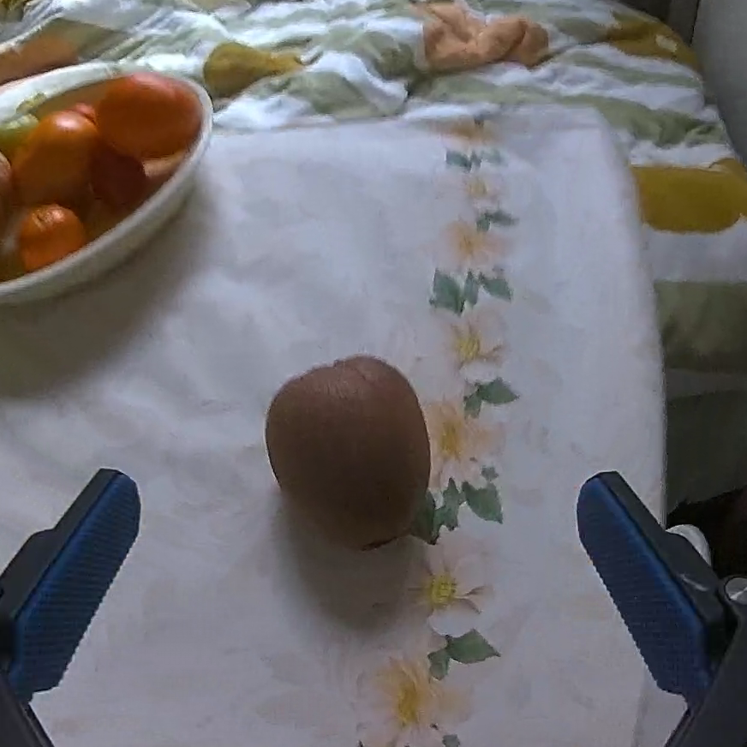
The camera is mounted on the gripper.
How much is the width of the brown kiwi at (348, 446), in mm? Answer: 51 millimetres
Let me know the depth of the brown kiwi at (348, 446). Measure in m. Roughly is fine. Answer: 0.16 metres
